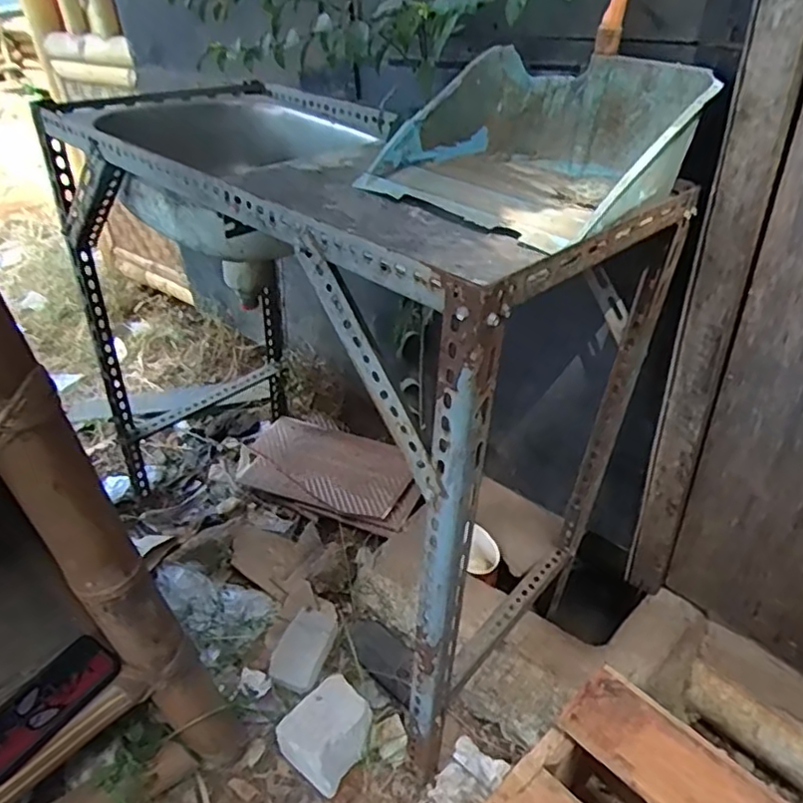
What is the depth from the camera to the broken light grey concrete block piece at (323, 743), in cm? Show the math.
Opposite edges: (295, 769), (365, 699)
Real span parallel to the image plane ≈ 14.8 cm
Span in pixels = √((365 - 295)² + (769 - 699)²) = 99 px
Focal length ≈ 630 px
Distance = focal length · real span / span in pixels = 630 · 14.8 / 99 = 94.2 cm
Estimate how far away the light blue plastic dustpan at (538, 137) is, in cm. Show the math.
Opposite edges: (356, 180), (678, 177)
Real span parallel to the image plane ≈ 35.5 cm
Span in pixels = √((678 - 356)² + (180 - 177)²) = 322 px
Distance = focal length · real span / span in pixels = 630 · 35.5 / 322 = 69.5 cm
